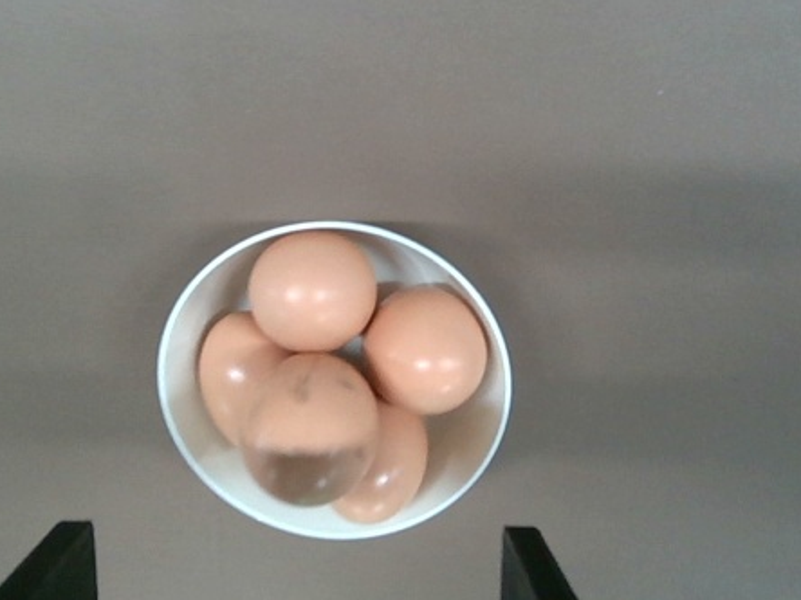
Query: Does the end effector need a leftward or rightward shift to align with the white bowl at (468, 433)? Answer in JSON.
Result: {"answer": "right"}
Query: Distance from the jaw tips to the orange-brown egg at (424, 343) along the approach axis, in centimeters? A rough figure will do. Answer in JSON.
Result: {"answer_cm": 7}
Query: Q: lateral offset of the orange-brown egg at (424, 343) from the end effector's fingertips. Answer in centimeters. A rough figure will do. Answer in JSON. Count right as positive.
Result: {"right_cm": 4}
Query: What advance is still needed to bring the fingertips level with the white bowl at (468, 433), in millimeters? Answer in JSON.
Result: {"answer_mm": 85}
